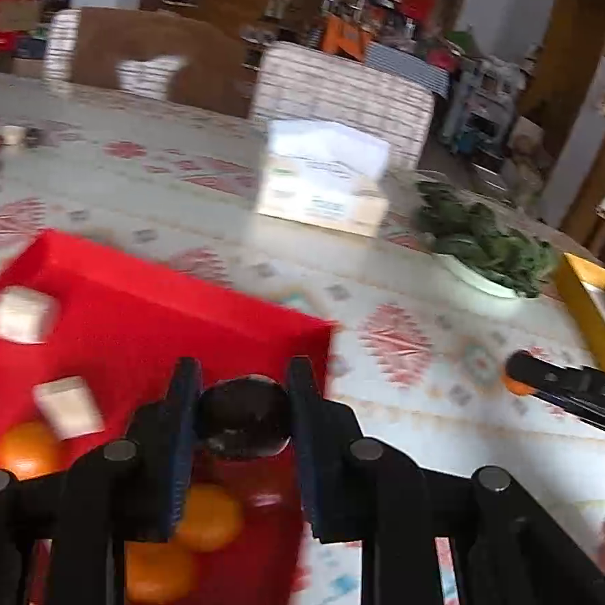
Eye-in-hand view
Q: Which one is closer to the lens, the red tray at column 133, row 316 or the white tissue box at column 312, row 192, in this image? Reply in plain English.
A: Comparing the red tray at column 133, row 316 and the white tissue box at column 312, row 192, the smaller distance from the camera belongs to the red tray.
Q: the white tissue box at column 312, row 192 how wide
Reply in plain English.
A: The estimated width of the white tissue box at column 312, row 192 is 2.7 in.
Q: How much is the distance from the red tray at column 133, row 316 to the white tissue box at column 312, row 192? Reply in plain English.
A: As the crow flies, the red tray at column 133, row 316 to the white tissue box at column 312, row 192 is 9.0 in.
